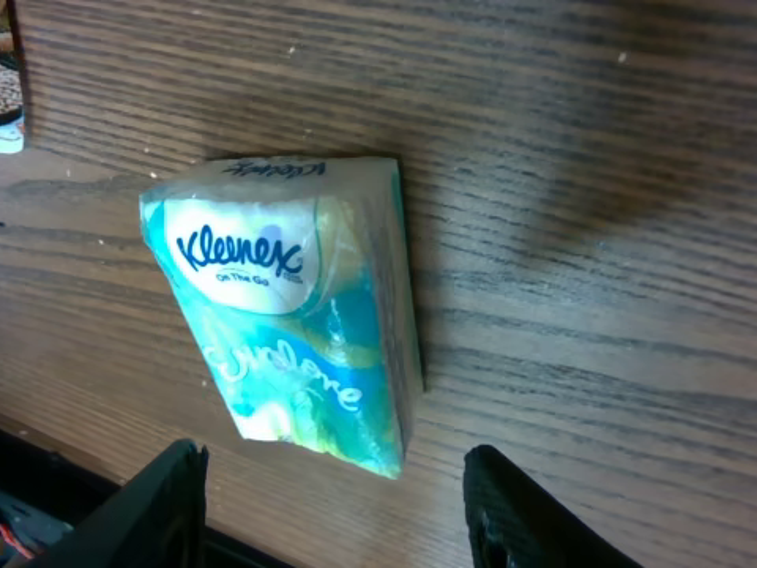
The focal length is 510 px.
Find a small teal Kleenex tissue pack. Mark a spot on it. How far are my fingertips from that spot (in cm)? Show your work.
Where the fingertips would meet: at (348, 469), depth ≈ 9.5 cm
Small teal Kleenex tissue pack: at (290, 316), depth ≈ 10.5 cm
Forward = object depth - fingertip depth = 10.5 - 9.5 = 1.0 cm
Right of the fingertips ≈ -1.2 cm
Down from the fingertips ≈ -2.8 cm
Total distance = √(forward² + right² + down²) = √(1.0² + (-1.2)² + (-2.8)²) = 3.2 cm
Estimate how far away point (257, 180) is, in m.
0.104
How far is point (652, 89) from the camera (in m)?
0.083
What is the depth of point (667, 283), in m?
0.100
